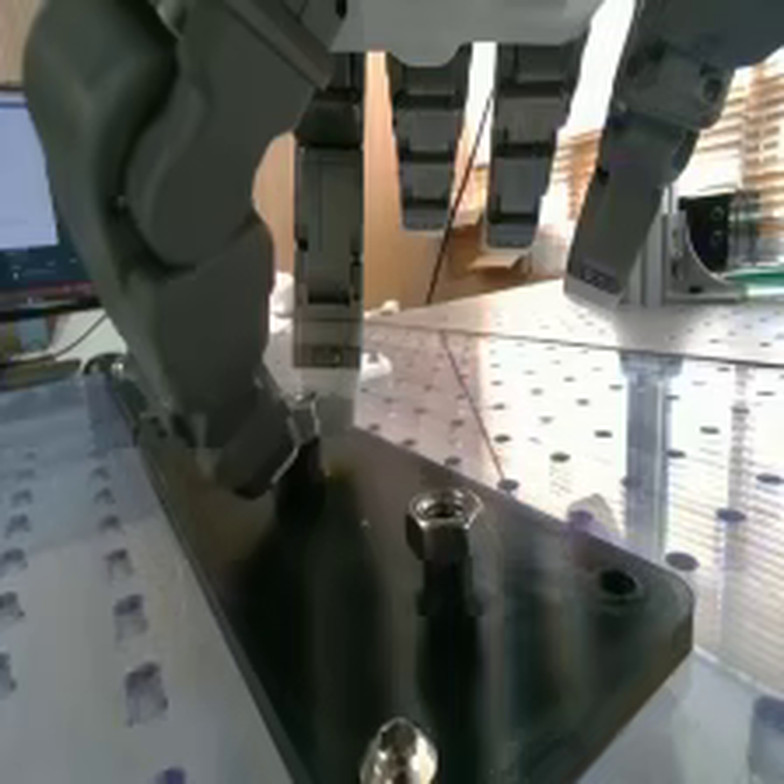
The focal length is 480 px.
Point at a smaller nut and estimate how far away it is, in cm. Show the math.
Pixel: (446, 509)
Edges: (407, 530), (467, 530)
Apparent size = 467 − 407 = 60 px
True size ≈ 1.1 cm
Depth = focal length × true size / apparent size = 480 × 1.1 / 60 = 8.8 cm
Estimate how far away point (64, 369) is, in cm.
78.6
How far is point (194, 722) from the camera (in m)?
0.079
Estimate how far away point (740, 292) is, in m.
0.393
